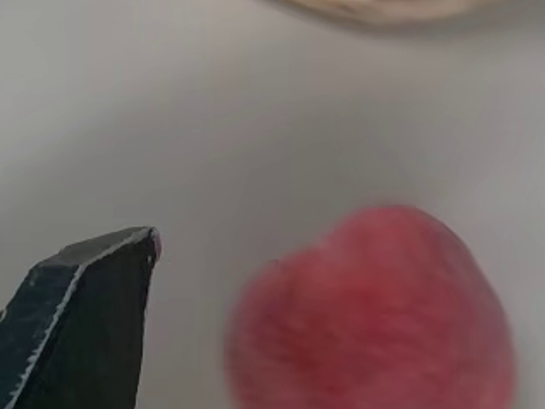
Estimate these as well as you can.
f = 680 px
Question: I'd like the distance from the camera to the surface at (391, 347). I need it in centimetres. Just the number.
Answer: 12.1

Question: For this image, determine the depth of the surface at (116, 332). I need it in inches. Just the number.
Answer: 3.3

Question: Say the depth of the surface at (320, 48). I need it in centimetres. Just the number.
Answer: 20.9

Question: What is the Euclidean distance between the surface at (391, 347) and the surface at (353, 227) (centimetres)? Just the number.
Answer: 2.5

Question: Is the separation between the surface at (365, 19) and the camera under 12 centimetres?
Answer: No

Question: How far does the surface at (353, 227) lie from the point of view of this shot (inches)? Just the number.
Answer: 5.3

